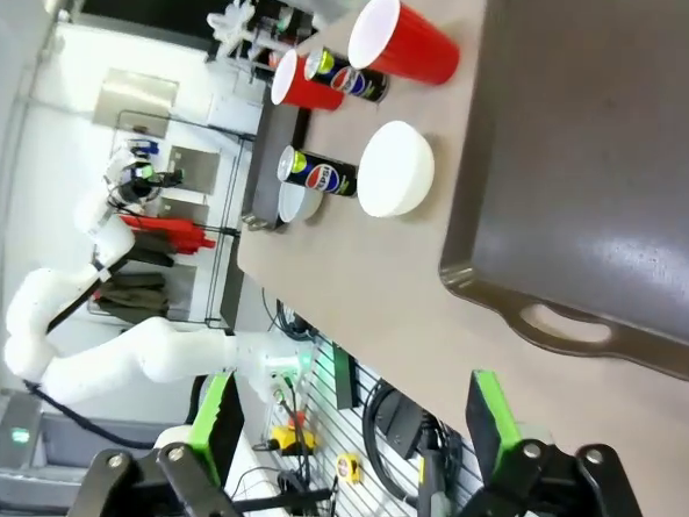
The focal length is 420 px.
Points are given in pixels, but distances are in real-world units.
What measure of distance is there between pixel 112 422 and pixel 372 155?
4.81m

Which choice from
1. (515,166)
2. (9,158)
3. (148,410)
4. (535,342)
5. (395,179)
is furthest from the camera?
(148,410)

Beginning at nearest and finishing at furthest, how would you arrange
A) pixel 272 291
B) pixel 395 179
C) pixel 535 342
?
pixel 535 342
pixel 395 179
pixel 272 291

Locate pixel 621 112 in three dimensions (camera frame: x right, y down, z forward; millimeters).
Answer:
(218, -117, 270)

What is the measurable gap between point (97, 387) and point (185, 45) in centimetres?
404.2

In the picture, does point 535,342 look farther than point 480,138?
No

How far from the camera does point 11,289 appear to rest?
3289mm

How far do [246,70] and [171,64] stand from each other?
806mm

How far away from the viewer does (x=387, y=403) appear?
2.272ft

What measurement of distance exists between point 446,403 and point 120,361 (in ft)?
2.34

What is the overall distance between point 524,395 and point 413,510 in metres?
0.41

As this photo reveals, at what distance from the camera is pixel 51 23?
300.9 cm

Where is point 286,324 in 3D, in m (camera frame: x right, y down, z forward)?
(-0.145, 0.165, 1.036)

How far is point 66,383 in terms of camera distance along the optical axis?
77.8 centimetres

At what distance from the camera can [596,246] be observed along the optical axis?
285mm

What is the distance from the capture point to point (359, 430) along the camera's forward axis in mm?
776

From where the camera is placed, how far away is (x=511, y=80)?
1.229ft

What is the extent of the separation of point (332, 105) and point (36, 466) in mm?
5340

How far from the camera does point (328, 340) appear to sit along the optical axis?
0.93 metres

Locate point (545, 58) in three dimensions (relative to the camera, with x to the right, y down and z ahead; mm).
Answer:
(190, -190, 338)

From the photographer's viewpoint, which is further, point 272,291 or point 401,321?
point 272,291

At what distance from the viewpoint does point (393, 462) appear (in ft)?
2.21

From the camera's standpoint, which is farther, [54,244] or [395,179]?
[54,244]
